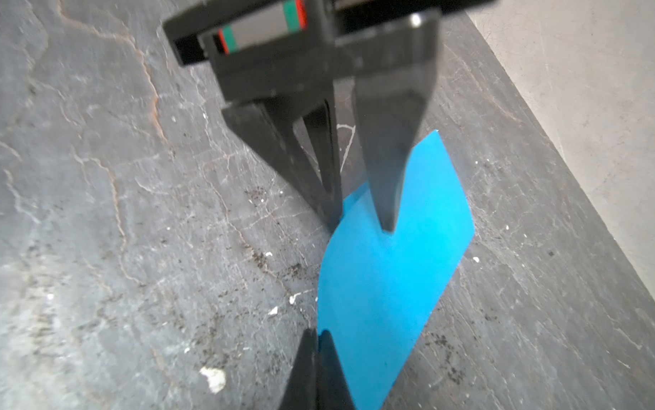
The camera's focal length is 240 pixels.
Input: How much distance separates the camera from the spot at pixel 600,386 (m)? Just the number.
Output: 0.22
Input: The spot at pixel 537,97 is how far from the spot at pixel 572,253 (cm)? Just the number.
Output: 28
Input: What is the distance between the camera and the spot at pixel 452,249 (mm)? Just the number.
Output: 207
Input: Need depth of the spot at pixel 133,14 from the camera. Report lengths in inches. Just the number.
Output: 7
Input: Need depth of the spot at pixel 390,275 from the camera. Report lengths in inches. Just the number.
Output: 7
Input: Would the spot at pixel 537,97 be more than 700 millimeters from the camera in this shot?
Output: No
